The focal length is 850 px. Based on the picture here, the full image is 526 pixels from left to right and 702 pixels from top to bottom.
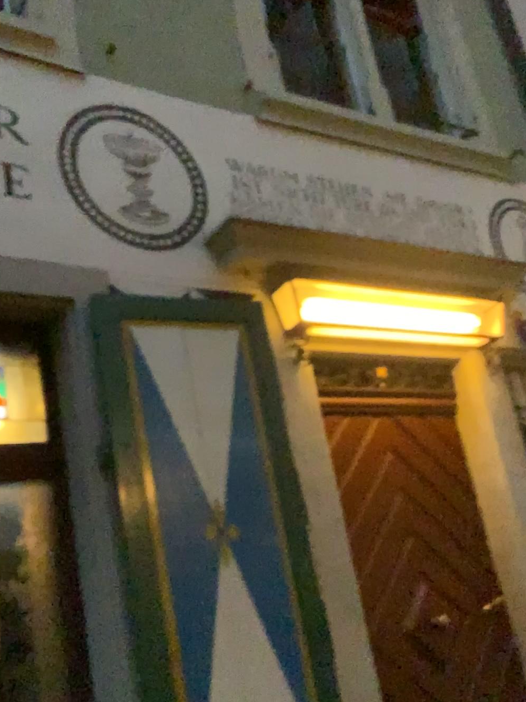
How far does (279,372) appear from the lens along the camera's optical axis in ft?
11.8

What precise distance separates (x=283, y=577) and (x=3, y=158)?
1.92m

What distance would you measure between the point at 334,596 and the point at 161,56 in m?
2.55

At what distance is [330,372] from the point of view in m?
4.03

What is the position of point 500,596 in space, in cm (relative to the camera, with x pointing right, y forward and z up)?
(118, 415, -122)

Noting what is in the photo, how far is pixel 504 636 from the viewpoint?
408 cm

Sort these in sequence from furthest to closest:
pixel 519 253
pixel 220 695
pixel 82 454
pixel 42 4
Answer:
pixel 519 253 > pixel 42 4 > pixel 82 454 > pixel 220 695

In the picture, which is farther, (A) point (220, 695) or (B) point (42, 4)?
(B) point (42, 4)

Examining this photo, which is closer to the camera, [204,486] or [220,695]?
[220,695]

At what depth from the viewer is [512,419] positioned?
174 inches

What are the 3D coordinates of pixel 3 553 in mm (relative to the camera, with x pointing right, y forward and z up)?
(-905, 2961, -706)

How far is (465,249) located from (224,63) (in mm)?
1600

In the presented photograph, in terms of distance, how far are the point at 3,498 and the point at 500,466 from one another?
2500 mm

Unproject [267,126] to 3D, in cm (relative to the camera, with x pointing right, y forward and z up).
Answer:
(2, 422, 111)

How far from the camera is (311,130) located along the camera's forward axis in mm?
4393

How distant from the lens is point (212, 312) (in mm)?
3463

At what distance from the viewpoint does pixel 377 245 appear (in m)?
4.15

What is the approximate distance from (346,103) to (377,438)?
1982 millimetres

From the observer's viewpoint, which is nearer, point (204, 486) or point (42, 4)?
point (204, 486)

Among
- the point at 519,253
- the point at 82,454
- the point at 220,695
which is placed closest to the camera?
the point at 220,695

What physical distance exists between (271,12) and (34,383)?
257cm

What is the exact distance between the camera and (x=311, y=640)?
10.4 feet

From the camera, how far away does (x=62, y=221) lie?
3350 mm
